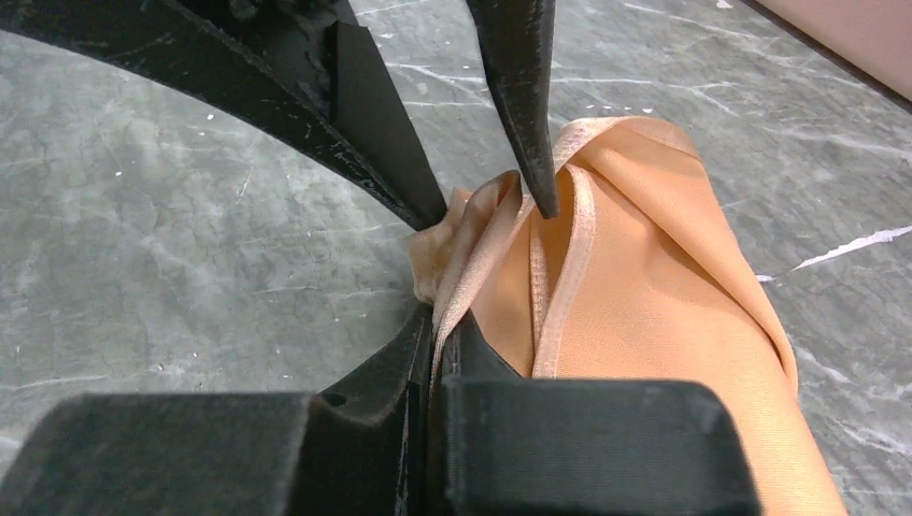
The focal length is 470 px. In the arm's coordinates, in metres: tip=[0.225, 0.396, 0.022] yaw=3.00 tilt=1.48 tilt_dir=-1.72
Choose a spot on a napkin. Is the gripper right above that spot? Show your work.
Napkin: at (644, 301)
Where the gripper would land: (446, 314)
Error right in the image ≈ 0.067 m
Error up in the image ≈ 0.009 m
Image right, in the arm's axes = (cos(yaw), sin(yaw)) = (cos(3.00), sin(3.00)) = (-0.990, 0.141)
Image up, in the arm's axes = (-sin(yaw), cos(yaw)) = (-0.141, -0.990)
Move = error right × image right + error up × image up = 0.067 × (-0.990, 0.141) + 0.009 × (-0.141, -0.990) = (-0.068, 0.001) m
New position = tip + move = (0.225, 0.396) + (-0.068, 0.001) = (0.157, 0.397) m
Distance to move = √((-0.068)² + 0.001²) = 0.068 m
Lined up (within 0.02 m)? 0.068 ≥ 0.02, so no
